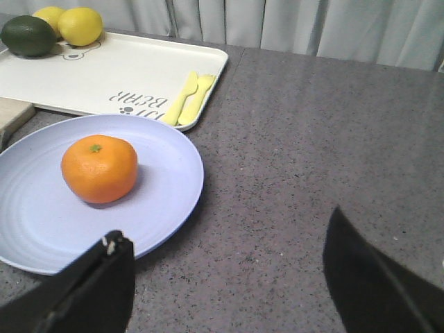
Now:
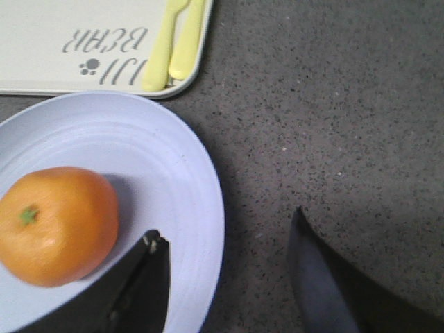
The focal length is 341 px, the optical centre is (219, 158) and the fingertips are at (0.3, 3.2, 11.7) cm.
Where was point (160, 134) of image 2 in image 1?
[168, 146]
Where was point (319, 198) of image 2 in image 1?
[258, 194]
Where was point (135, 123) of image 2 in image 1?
[153, 138]
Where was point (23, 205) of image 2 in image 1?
[92, 144]
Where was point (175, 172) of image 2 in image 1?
[174, 167]
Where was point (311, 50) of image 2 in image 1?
[264, 127]
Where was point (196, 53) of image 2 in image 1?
[197, 114]
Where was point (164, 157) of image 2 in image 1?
[168, 158]
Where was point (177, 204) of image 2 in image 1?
[172, 182]
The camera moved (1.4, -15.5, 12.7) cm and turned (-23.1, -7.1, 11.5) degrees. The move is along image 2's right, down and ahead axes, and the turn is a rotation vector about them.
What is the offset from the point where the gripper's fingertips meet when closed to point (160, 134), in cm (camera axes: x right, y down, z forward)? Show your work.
Match in image 1: (168, 146)
Lens distortion: small
Without the rotation = (168, 146) rotated by (23.1, 7.1, -11.5) degrees = (192, 8)
Disparity in y = 8 - 134 = -126 px
Pixels from centre = 8 - 158 = -150 px
Depth = (focal length * move down - pixels from centre * move ahead) / disparity = (341 * (-15.5) - (-150) * 12.7) / (-126) = (-5285.5 - (-1905)) / (-126) = -3380.5 / (-126) = 26.8 cm
Right of the camera = (x - centre x) * depth / focal length = (160 - 219) * 26.8 / 341 = -4.6 cm
Down from the camera = (y - centre y) * depth / focal length = (134 - 158) * 26.8 / 341 = -1.9 cm
Offset = (right, down, depth) - fingertips = (-4.6, -1.9, 26.8) - (0.3, 3.2, 11.7) = (-4.9, -5.1, 15.1) cm
Between the fingers? no
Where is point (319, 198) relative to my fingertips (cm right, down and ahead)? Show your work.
Match in image 1: (258, 194)
Lens distortion: small
Without the rotation = (258, 194) rotated by (23.1, 7.1, -11.5) degrees = (297, 39)
Disparity in y = 39 - 198 = -159 px
Pixels from centre = 39 - 158 = -119 px
Depth = (focal length * move down - pixels from centre * move ahead) / disparity = (341 * (-15.5) - (-119) * 12.7) / (-159) = (-5285.5 - (-1511.3)) / (-159) = -3774.2 / (-159) = 23.7 cm
Right of the camera = (x - centre x) * depth / focal length = (319 - 219) * 23.7 / 341 = 7.0 cm
Down from the camera = (y - centre y) * depth / focal length = (198 - 158) * 23.7 / 341 = 2.8 cm
Offset = (right, down, depth) - fingertips = (7.0, 2.8, 23.7) - (0.3, 3.2, 11.7) = (6.7, -0.4, 12.0) cm
Between the fingers? no
